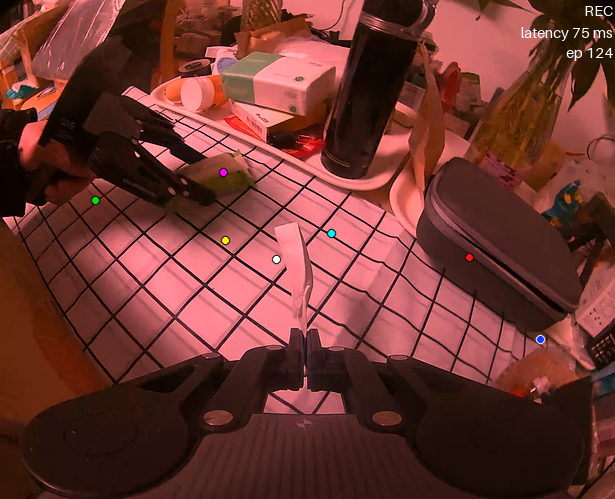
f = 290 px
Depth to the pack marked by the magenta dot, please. 28.8cm.
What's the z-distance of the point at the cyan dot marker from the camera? 29.4cm.
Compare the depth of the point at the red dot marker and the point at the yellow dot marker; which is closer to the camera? The point at the red dot marker.
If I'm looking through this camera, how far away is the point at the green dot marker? 27.5cm.
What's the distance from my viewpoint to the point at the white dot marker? 27.0cm.
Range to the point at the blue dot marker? 25.7cm.
